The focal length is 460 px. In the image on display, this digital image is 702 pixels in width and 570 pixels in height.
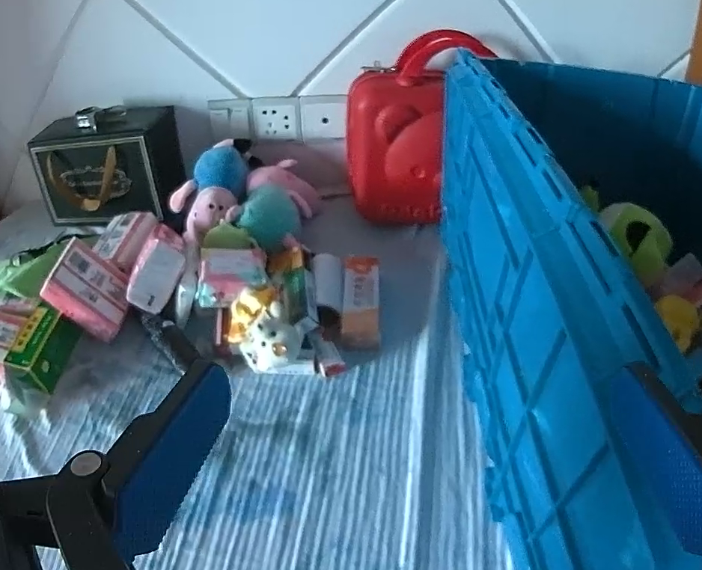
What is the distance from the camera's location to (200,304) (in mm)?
555

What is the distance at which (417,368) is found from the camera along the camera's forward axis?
1.769 ft

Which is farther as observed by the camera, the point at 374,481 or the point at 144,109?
the point at 144,109

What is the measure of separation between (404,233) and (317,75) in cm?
29.0

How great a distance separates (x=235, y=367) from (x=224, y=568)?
9.66 inches

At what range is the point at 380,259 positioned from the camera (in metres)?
0.669

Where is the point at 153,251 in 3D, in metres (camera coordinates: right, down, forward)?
(-0.245, -0.034, 0.530)

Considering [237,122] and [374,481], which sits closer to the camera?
[374,481]

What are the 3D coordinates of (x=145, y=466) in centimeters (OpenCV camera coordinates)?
(-4.1, 3.6, 7.9)

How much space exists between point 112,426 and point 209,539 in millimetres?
169

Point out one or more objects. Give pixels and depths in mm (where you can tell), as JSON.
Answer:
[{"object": "red case", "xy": [397, 160], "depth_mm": 622}, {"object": "green toy", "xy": [636, 235]}]

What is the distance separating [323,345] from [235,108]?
0.439m

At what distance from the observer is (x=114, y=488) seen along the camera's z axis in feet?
0.235

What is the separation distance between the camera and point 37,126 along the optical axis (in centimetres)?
77.7

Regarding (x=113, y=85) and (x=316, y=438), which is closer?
(x=316, y=438)

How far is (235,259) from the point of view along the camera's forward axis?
0.566m

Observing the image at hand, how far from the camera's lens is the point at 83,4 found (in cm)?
62.7

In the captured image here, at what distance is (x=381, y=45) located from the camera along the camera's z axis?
25.25 inches
